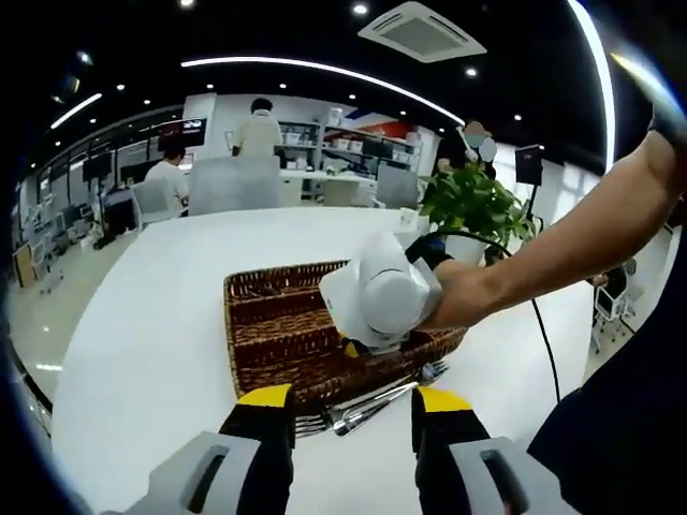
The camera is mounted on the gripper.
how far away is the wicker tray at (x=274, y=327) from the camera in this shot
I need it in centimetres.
32.3cm
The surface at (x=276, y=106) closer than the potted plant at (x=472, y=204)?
No
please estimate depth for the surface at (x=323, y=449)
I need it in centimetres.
18.4cm
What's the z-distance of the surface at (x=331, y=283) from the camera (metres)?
0.169m
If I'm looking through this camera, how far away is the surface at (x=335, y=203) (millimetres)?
3086mm
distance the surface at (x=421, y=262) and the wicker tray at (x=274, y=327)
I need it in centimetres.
24.3cm
